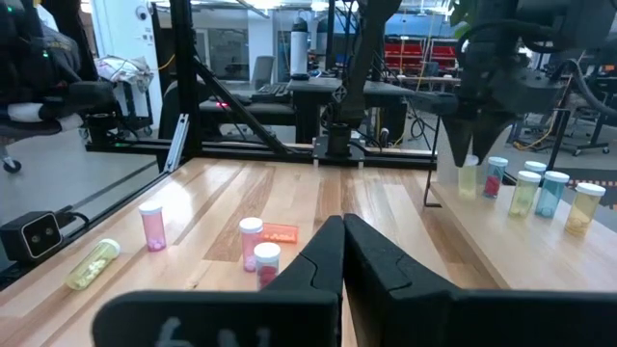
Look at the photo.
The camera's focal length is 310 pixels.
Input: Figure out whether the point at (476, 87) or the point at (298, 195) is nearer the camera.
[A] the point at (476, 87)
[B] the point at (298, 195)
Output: [A] the point at (476, 87)
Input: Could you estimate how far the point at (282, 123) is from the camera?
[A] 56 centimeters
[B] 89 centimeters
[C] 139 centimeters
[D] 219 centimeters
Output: [C] 139 centimeters
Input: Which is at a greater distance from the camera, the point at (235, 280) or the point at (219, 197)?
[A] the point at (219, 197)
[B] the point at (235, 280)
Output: [A] the point at (219, 197)
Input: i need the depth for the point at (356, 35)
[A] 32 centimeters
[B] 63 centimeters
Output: [B] 63 centimeters
